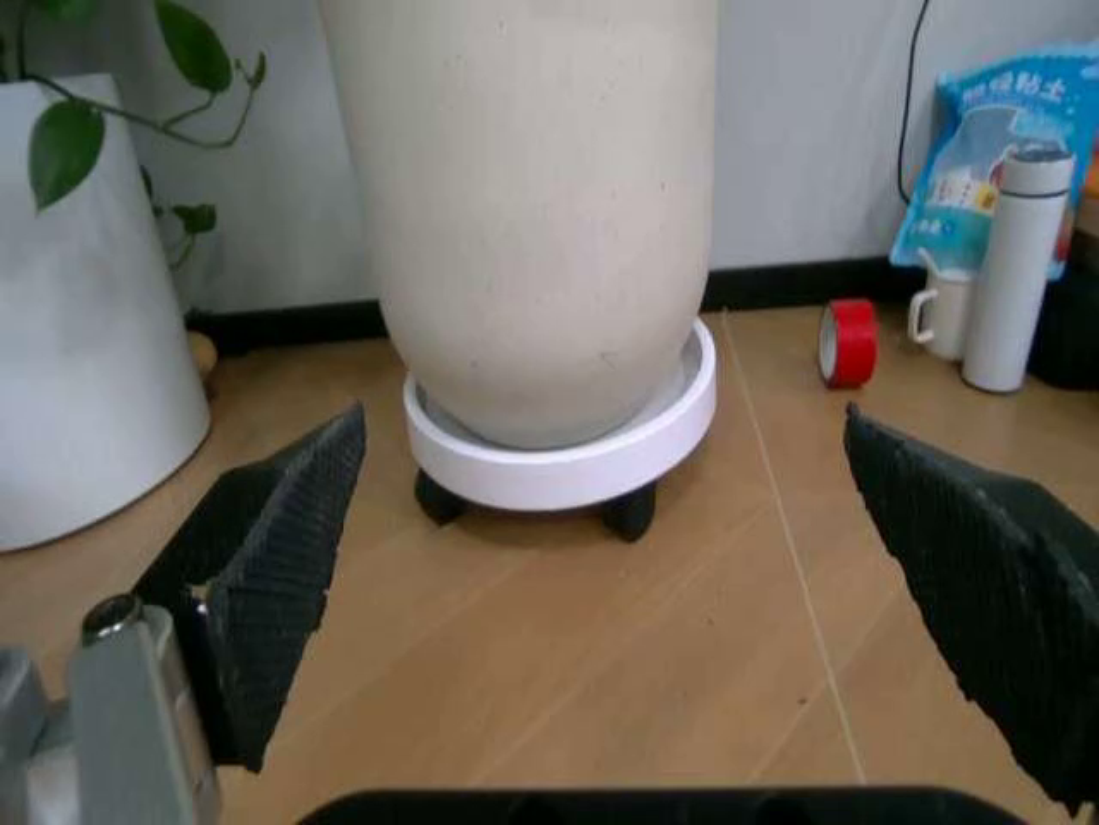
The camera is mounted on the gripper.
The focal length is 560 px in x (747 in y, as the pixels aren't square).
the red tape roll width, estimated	8 centimetres
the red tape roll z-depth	75 centimetres
